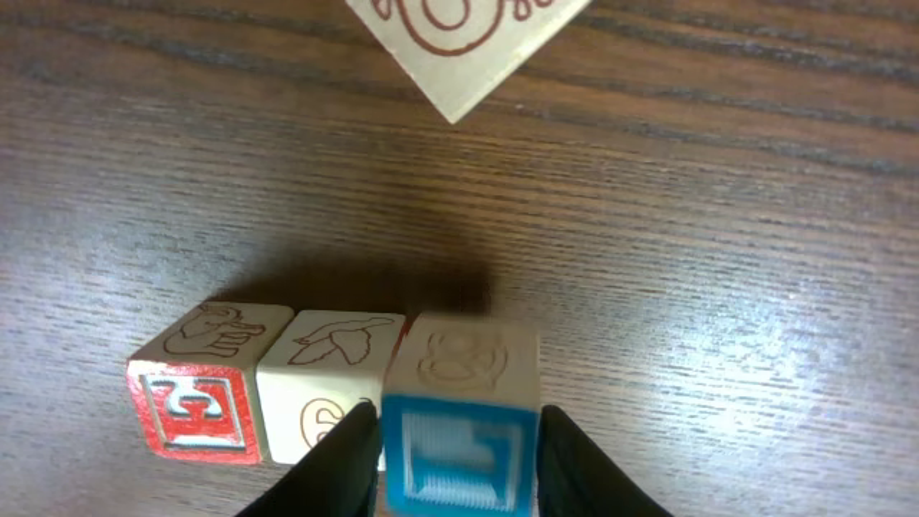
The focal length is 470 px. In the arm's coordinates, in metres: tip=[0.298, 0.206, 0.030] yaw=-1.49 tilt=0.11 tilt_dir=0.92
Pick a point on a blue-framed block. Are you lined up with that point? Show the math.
Blue-framed block: pixel (457, 444)
Where the gripper would land: (454, 428)
Offset right in the image ≈ 0.001 m
Offset up in the image ≈ 0.001 m
Image right, in the arm's axes = (cos(yaw), sin(yaw)) = (cos(-1.49), sin(-1.49)) = (0.081, -0.997)
Image up, in the arm's axes = (-sin(yaw), cos(yaw)) = (0.997, 0.081)
Move = offset right · image right + offset up · image up = 0.001 · (0.081, -0.997) + 0.001 · (0.997, 0.081) = (0.001, -0.001) m
New position = tip + move = (0.298, 0.206) + (0.001, -0.001) = (0.299, 0.205) m
Distance to move = √(0.001² + (-0.001)²) = 0.001 m
Lined up (within 0.02 m)? 0.001 < 0.02, so yes
